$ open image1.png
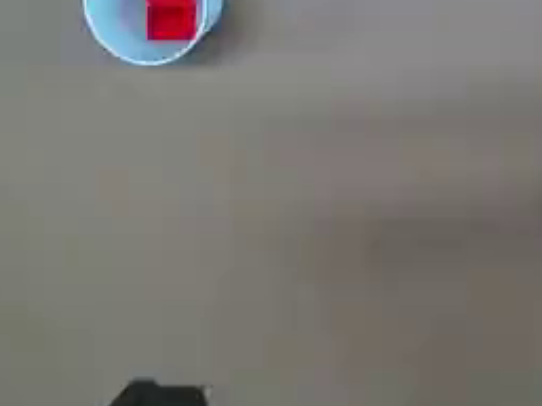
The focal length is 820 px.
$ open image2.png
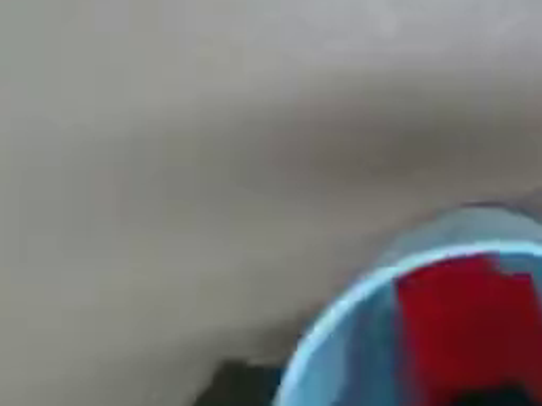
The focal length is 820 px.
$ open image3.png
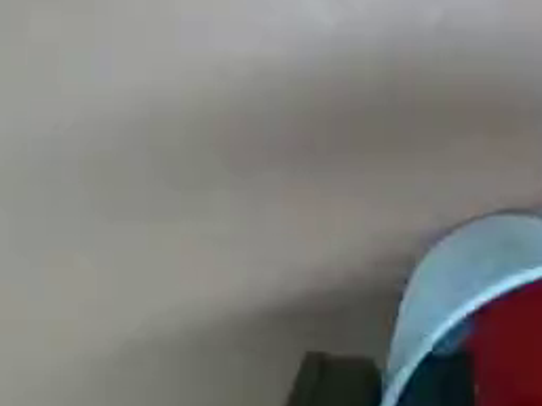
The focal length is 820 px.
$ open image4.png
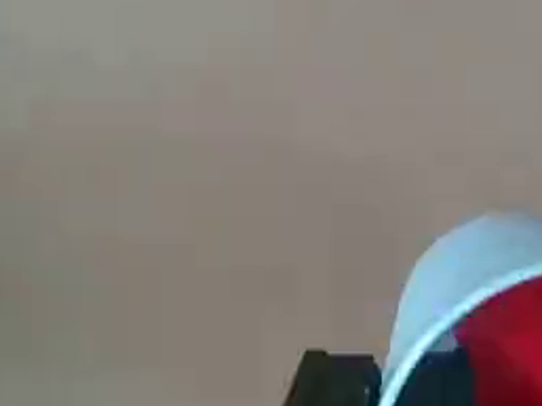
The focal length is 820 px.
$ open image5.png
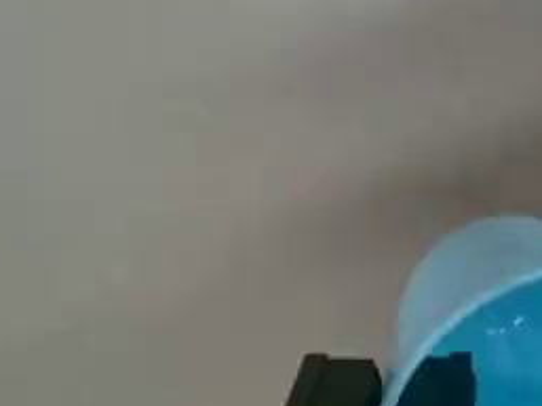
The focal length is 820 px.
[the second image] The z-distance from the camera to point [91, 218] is 230 mm.
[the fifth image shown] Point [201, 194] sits 381 mm from the camera.
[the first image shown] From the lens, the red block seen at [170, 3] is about 573 mm away.
